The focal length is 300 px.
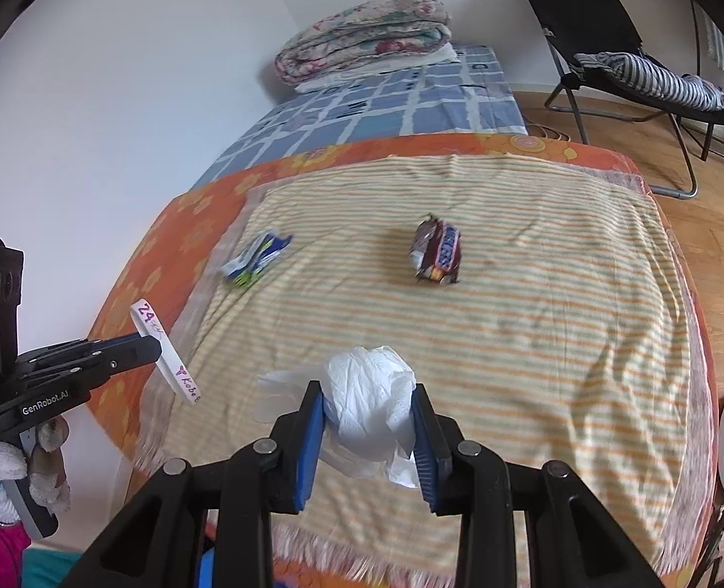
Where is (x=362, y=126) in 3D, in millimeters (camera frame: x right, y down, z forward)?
(0, -407, 654)

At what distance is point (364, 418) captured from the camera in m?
0.102

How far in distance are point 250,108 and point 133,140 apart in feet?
1.901

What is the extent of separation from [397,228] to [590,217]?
0.233 meters

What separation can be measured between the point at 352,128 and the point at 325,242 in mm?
453

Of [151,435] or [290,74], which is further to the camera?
[290,74]

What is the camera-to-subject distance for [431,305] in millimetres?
273

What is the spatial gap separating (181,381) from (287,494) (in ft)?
0.536

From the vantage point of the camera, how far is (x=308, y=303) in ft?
1.045

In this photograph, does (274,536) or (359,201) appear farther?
(359,201)

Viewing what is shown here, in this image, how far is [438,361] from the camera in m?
0.239

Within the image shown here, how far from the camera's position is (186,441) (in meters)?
0.268

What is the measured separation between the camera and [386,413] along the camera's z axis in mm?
100

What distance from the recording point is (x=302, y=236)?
0.387 meters

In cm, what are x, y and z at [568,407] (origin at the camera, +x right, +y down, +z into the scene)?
(15.8, 8.4, 18.0)

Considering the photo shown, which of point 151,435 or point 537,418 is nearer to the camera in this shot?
point 537,418

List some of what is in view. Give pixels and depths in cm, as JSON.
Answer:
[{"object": "crumpled white tissue", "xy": [370, 401], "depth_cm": 10.3}]

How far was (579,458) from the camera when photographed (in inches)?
6.02
